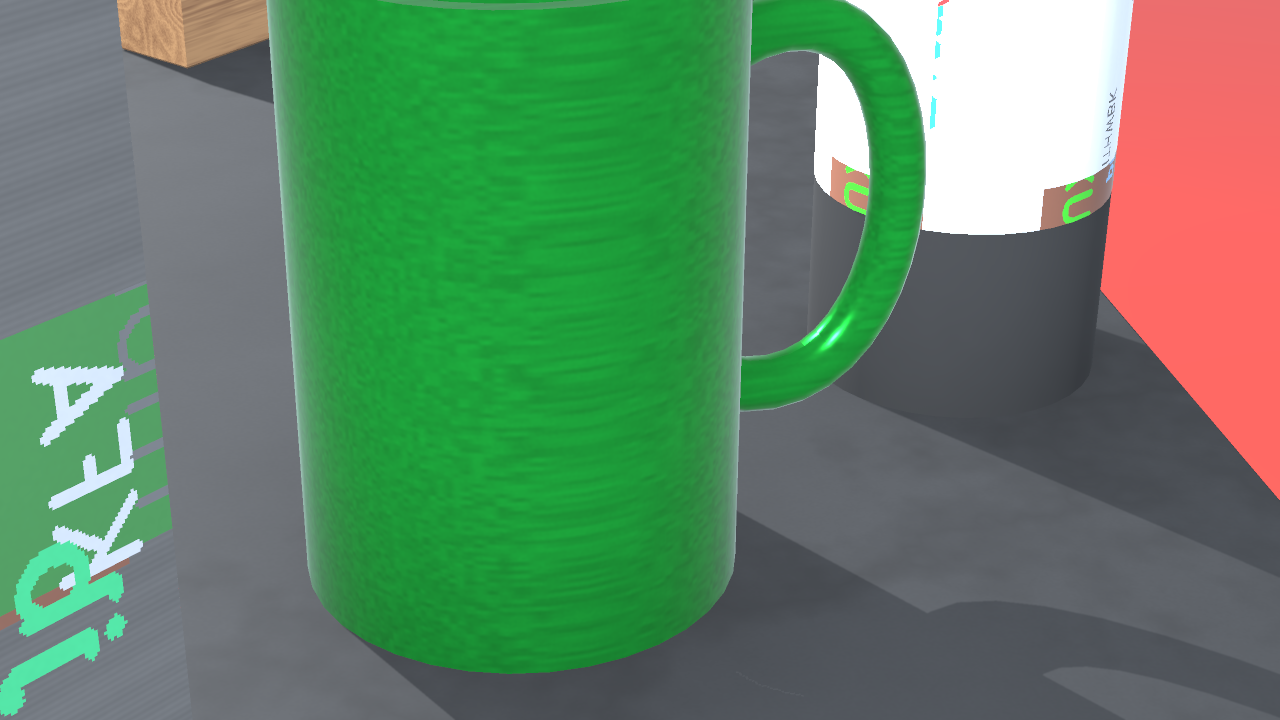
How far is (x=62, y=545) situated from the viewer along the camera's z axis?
18.2cm

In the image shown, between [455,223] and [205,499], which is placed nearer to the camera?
[455,223]

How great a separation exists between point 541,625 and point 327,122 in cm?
8.9

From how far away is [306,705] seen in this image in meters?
0.35

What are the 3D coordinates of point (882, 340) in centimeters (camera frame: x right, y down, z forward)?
(4.8, -0.4, 43.9)

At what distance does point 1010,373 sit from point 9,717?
0.936 feet

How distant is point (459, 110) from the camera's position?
0.32 m

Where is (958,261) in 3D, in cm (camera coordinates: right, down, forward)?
(6.1, -1.9, 42.6)

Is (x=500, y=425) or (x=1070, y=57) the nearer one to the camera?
(x=500, y=425)

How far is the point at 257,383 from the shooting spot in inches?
17.80

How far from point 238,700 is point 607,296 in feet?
0.30

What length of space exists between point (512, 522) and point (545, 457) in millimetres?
13

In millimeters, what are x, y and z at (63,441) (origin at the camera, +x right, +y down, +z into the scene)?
(-47, 7, 179)

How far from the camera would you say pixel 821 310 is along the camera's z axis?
0.45 meters

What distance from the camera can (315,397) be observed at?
1.176 ft

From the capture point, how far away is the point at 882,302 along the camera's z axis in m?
0.39

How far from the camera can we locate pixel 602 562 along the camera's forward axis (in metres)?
0.36

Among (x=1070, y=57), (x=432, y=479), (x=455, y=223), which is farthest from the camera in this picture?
(x=1070, y=57)

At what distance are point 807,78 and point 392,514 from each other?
295mm

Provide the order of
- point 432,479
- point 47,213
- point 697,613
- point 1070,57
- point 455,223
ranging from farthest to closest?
point 1070,57
point 697,613
point 432,479
point 455,223
point 47,213

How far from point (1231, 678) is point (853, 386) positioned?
11.2cm

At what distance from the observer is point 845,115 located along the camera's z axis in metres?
0.43
